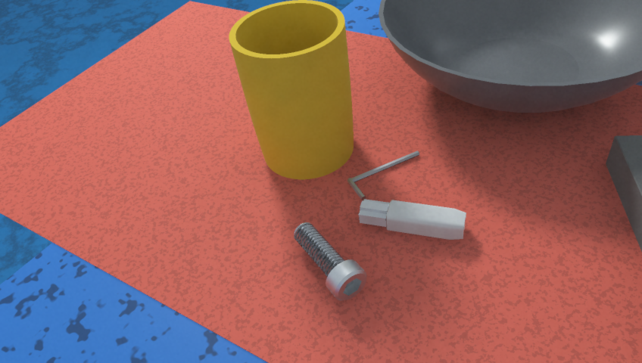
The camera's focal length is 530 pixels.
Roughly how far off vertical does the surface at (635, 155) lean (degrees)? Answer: 90°
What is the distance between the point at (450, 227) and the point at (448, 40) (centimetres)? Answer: 18.6 cm
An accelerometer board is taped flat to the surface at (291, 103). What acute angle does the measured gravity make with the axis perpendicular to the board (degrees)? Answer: 89°
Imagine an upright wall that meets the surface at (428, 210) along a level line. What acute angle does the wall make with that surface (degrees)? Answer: 89°
